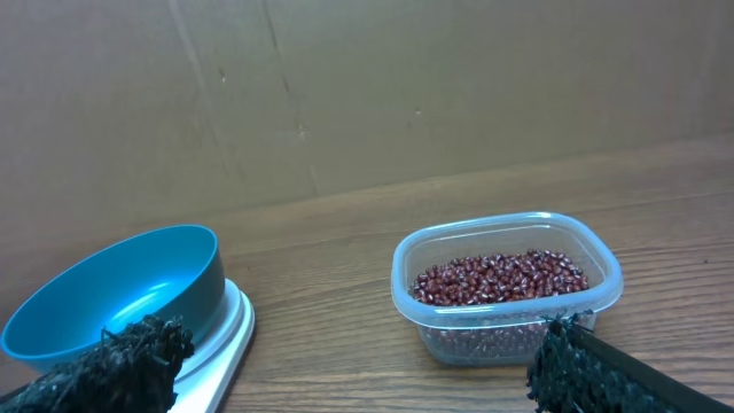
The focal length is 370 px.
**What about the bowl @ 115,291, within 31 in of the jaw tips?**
yes

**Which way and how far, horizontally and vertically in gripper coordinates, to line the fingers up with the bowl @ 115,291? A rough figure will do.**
The in-plane displacement from the gripper axis to the bowl @ 115,291 amounts to 25 cm to the left and 16 cm down.

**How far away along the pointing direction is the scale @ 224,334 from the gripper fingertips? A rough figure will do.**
Something like 18 cm.

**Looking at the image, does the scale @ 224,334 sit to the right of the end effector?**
no

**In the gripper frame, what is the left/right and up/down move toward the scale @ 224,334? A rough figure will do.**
Move 12 cm to the left and 17 cm down.

